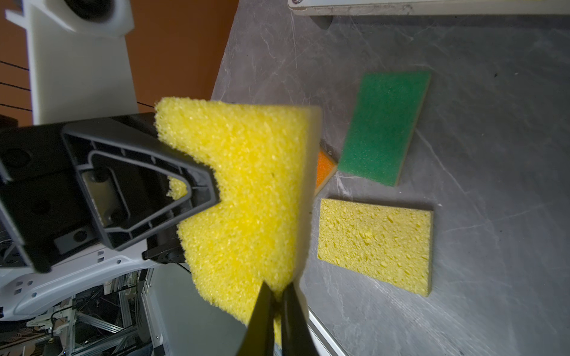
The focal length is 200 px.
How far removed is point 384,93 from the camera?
23.1 centimetres

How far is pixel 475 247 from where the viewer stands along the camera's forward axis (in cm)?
19.2

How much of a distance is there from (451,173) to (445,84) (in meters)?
0.09

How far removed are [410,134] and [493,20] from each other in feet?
0.38

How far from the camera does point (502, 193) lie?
184mm

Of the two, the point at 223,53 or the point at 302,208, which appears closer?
the point at 302,208

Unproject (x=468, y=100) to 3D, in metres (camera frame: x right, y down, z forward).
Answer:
(0.176, -0.070, 0.201)

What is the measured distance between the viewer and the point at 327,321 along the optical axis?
27.9cm

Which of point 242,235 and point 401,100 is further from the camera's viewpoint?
point 401,100

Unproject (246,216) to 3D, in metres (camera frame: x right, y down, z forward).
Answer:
(-0.016, 0.015, 0.081)

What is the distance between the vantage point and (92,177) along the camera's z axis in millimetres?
99

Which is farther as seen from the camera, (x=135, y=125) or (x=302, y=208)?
(x=135, y=125)

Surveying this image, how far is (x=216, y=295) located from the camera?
10.4cm

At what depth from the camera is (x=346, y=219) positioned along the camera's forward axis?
0.839 feet

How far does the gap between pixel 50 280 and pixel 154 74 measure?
0.43 m

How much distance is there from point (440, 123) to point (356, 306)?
0.716 feet

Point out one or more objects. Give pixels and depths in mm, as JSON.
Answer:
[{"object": "dark green sponge", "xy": [384, 129], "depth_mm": 229}]

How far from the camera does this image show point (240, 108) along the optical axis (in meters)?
0.07
